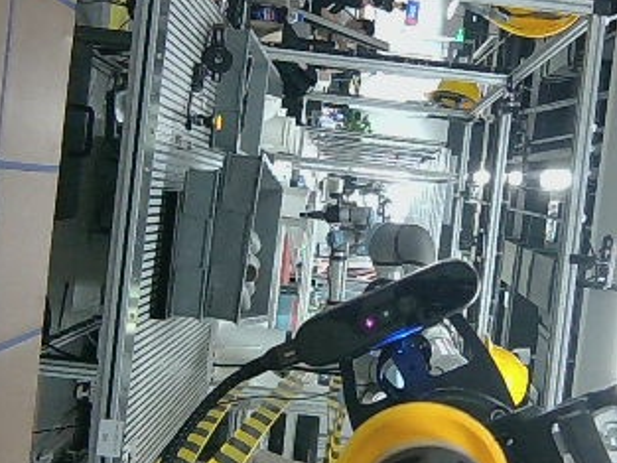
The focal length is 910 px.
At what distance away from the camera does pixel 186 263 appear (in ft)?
7.219

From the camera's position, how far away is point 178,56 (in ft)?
6.957

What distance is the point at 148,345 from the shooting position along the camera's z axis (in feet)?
7.119

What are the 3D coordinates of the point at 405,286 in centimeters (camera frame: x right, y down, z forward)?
(4.1, 2.3, 38.4)

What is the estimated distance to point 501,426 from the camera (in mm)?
311

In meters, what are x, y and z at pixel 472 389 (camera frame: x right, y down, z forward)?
(0.068, 0.065, 0.375)

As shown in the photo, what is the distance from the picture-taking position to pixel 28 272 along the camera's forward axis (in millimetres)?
1306

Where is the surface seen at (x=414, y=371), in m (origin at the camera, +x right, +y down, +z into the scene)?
(0.044, 0.058, 0.375)

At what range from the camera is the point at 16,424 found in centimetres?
133.2

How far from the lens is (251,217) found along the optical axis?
88.15 inches

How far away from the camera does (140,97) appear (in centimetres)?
191.8

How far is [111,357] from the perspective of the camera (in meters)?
1.929
